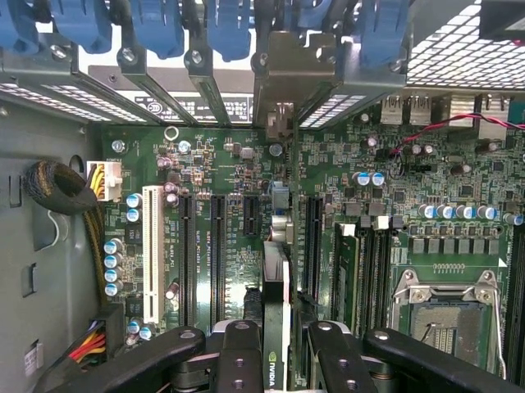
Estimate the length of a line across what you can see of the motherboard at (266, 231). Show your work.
True size ≈ 27.4 cm
Opposite edges: (106, 219), (511, 250)
Apparent size = √((511 − 106)² + (250 − 219)²) = 406 px
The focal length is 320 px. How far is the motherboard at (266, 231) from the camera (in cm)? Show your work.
Depth = focal length × true size / apparent size = 320 × 27.4 / 406 = 21.6 cm
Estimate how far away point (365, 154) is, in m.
0.211
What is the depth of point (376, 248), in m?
0.214
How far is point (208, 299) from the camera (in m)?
0.214
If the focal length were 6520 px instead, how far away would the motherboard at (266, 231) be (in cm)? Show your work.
Depth = focal length × true size / apparent size = 6520 × 27.4 / 406 = 440.0 cm
